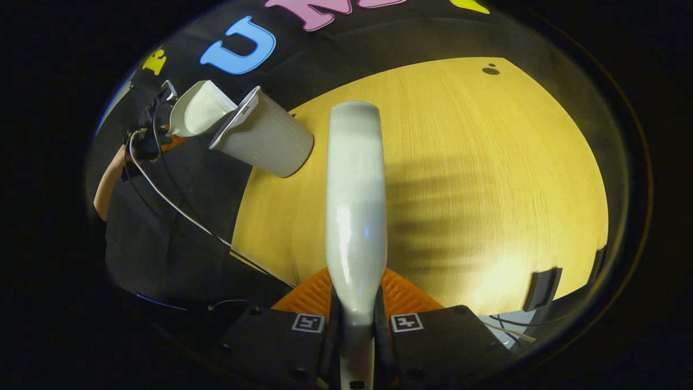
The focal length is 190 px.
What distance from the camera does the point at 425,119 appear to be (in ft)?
1.100

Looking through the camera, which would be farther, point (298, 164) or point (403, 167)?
point (298, 164)

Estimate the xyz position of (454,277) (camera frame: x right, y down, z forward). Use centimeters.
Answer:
(16.1, 14.0, 21.1)

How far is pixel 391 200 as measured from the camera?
318mm

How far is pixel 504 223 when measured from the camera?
0.193 m

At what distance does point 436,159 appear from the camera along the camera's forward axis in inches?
11.58

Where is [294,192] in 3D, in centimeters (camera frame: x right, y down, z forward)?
(-14.4, -0.9, 48.2)

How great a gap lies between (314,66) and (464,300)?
72.5 cm

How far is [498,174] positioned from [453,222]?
0.125m

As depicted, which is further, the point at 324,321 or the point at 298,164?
the point at 298,164

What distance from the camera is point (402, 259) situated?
0.268m

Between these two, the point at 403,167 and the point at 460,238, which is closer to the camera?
the point at 460,238

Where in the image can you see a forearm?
(108,184)

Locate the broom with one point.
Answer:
(355, 204)

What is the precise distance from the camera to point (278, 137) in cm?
41.7

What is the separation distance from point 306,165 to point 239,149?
19.2 cm

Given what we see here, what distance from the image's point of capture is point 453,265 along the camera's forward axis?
21.9cm

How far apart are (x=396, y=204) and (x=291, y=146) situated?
0.317 m

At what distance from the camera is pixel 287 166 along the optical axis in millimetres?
474
